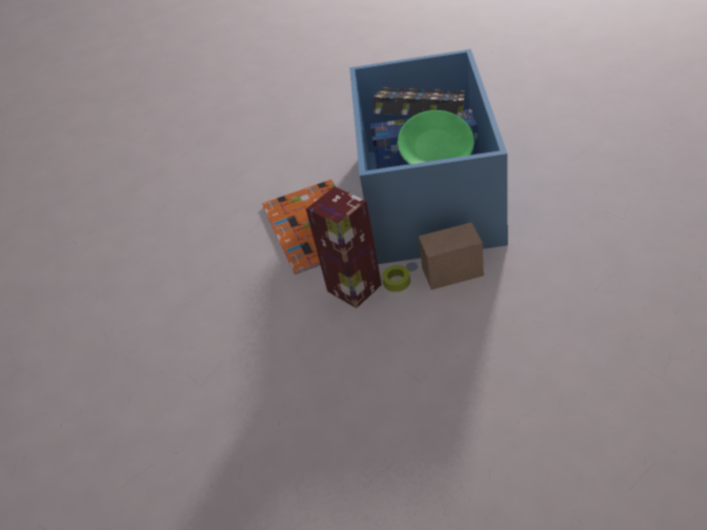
[request] What's the depth of the spot at pixel x=322, y=200 in this frame? Roughly is fine.
[reply] It's roughly 1.2 metres from the lens.
[request] If I'm looking through this camera, how far away is the spot at pixel x=429, y=134? Roughly is fine.
[reply] Maybe 1.4 metres.
[request] How far off is the plate at x=435, y=137 from the box at x=345, y=245? Roughly is fine.
[reply] 0.3 metres
